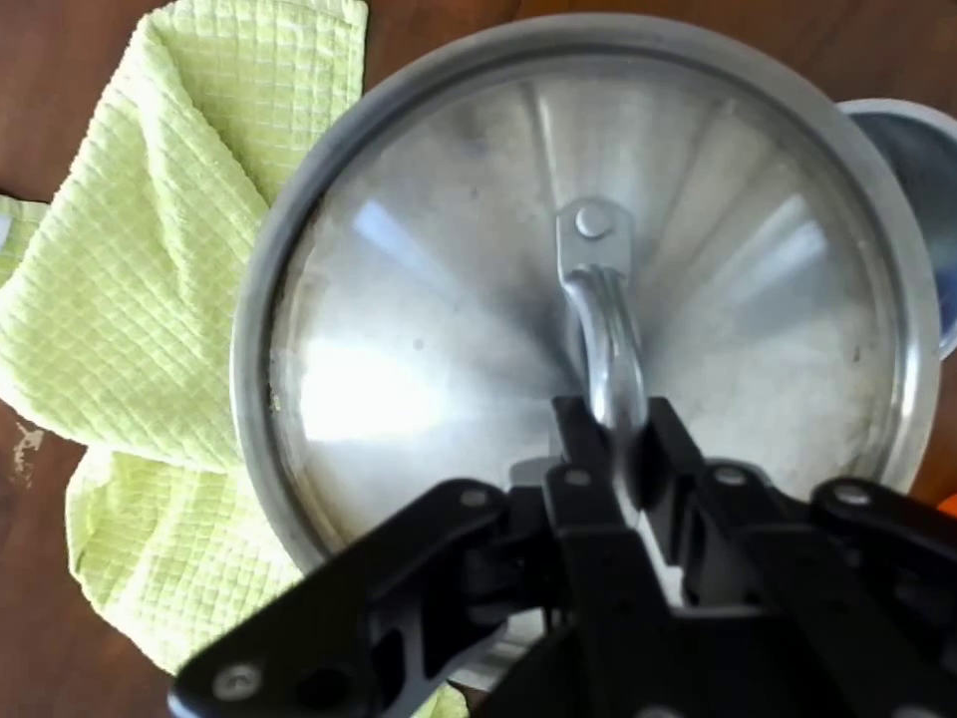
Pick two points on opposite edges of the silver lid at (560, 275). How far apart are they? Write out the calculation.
True span ≈ 17.6 cm
Edge pixels: (236, 319), (916, 228)
Span in pixels = √((916 − 236)² + (319 − 228)²) = 686 px
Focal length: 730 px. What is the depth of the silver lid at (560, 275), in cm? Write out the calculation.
Depth = focal length × true span ÷ span in pixels = 730 × 17.6 ÷ 686 = 18.7 cm
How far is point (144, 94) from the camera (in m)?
0.35
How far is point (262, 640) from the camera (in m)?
0.09
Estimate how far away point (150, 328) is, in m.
0.38
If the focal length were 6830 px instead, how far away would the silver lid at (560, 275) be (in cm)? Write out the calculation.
Depth = focal length × true span ÷ span in pixels = 6830 × 17.6 ÷ 686 = 175.2 cm
